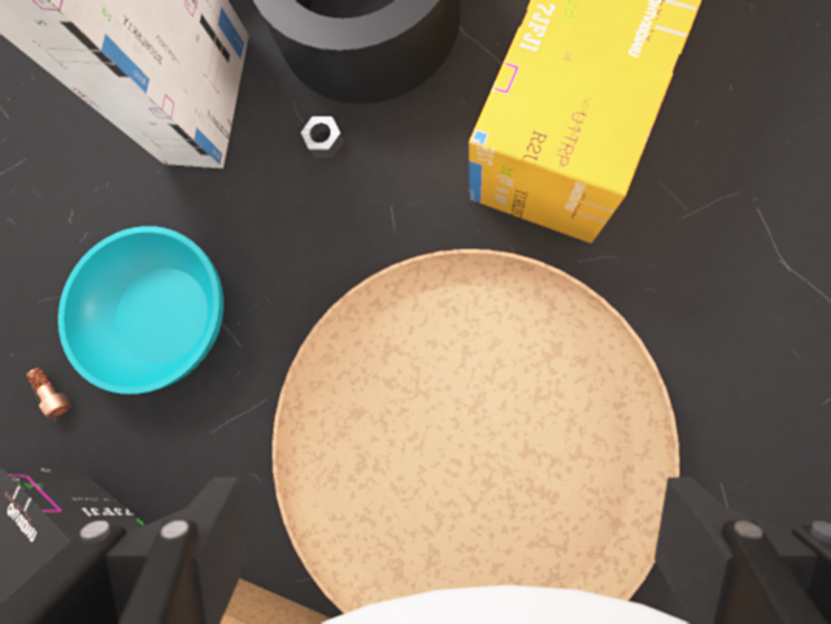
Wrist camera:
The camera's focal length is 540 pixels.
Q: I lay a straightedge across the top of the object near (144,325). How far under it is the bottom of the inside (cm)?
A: 2.2 centimetres.
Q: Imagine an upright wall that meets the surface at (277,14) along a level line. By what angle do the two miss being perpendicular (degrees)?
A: 0°.
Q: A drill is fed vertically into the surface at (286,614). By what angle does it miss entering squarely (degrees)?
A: 90°.
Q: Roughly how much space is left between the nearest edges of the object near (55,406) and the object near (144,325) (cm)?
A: 2.7 centimetres.
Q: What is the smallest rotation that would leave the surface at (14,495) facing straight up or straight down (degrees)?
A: 27°.
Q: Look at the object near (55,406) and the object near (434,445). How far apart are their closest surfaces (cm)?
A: 12.3 centimetres.
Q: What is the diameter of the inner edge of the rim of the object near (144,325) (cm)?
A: 8.2 centimetres.
